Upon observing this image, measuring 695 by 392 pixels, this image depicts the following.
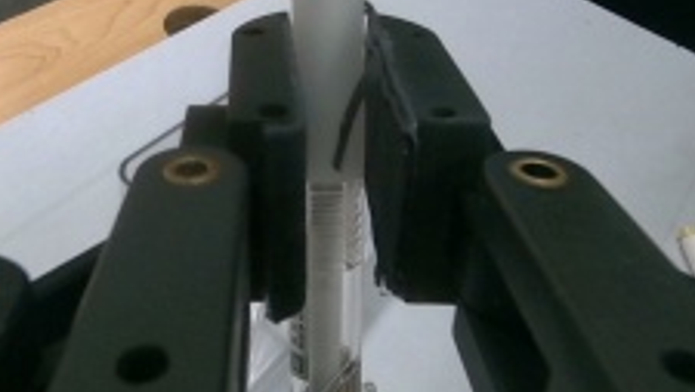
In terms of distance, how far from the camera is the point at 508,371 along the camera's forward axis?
0.08m

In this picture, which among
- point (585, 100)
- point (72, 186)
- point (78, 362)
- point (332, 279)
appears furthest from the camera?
point (585, 100)

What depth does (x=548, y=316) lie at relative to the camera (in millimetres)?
65

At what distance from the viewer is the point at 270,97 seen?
0.281 ft

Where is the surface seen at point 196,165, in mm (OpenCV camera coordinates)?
(-18, -4, 78)

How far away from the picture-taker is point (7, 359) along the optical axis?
0.06 m

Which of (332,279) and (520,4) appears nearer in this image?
(332,279)

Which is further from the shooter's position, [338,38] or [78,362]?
[338,38]

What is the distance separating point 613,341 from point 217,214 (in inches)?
1.52

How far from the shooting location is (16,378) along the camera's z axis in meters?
0.06

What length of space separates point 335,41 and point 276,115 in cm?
2.1

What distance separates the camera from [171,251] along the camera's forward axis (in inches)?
2.56

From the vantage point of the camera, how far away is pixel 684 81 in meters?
0.50

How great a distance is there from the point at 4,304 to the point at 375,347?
10.02 inches

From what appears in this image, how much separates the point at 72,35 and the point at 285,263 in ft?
1.30

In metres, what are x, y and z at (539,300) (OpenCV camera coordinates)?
(0.018, 0.010, 0.067)

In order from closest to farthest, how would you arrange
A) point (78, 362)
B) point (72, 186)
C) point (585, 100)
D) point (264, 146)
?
point (78, 362) → point (264, 146) → point (72, 186) → point (585, 100)

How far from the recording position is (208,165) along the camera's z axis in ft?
0.25

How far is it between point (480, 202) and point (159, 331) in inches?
1.60

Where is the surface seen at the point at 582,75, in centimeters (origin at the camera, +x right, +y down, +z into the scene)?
(16.2, -8.5, 47.7)

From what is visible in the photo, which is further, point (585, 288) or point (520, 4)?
point (520, 4)

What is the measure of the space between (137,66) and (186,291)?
355 mm

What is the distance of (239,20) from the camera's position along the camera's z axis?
1.436ft
